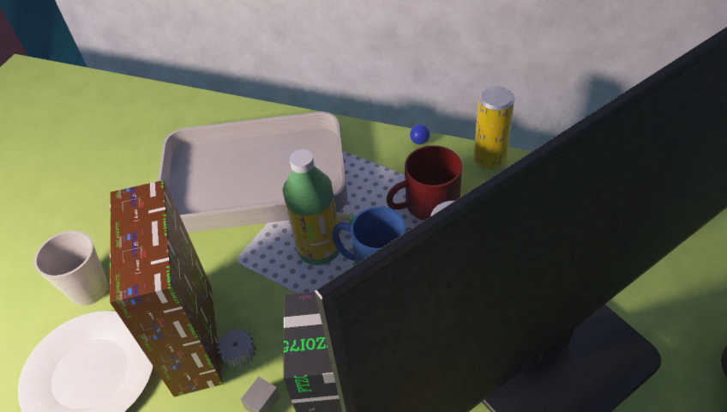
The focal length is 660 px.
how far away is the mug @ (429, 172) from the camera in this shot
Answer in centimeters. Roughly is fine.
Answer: Roughly 104 cm from the viewpoint.
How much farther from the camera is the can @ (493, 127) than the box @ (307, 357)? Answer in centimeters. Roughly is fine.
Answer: Close to 31 cm.
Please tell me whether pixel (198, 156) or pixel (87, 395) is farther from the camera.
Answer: Pixel (198, 156), I'd say.
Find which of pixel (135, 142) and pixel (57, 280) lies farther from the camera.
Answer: Pixel (135, 142), it's more distant.
